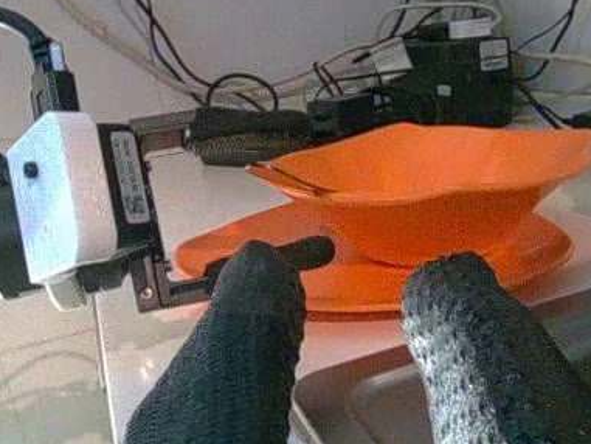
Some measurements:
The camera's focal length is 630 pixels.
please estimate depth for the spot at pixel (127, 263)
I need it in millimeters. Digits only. 257
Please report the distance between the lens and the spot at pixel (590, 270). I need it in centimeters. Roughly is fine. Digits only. 34
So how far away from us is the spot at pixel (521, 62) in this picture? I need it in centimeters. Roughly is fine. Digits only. 74
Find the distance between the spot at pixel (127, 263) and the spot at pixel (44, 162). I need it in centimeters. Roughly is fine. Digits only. 6
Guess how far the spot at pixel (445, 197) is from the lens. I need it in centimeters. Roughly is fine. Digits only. 29
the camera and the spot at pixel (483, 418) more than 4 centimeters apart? Yes.
